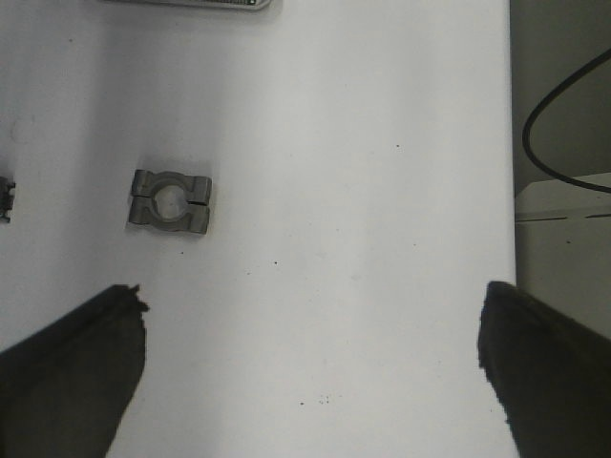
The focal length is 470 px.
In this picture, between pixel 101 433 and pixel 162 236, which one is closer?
pixel 101 433

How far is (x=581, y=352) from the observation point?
0.243 ft

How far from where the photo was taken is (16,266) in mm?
319

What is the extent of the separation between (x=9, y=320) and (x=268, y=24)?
0.903 ft

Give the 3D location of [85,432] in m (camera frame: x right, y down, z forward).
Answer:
(-0.038, 0.039, 0.082)

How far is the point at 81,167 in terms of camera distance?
0.333 meters

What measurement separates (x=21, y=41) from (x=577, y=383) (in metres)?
0.407

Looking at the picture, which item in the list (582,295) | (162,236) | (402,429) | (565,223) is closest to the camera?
(402,429)

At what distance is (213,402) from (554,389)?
0.263 meters

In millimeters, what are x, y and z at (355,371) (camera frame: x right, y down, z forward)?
(32, 107, 307)

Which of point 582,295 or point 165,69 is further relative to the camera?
point 582,295

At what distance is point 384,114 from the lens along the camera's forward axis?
0.342 meters

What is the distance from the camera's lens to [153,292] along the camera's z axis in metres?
0.316

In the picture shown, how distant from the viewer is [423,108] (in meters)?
0.343

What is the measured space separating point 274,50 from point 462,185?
17.0cm

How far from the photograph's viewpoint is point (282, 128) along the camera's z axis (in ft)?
1.116

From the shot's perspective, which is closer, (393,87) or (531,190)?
(393,87)

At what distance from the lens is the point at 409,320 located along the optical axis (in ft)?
1.028

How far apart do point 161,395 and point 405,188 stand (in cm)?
21.3

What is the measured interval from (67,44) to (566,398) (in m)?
0.384

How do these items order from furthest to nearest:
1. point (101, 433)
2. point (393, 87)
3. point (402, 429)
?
point (393, 87) → point (402, 429) → point (101, 433)

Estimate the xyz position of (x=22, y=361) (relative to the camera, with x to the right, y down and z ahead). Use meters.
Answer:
(-0.043, 0.023, 0.071)

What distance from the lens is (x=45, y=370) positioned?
72mm
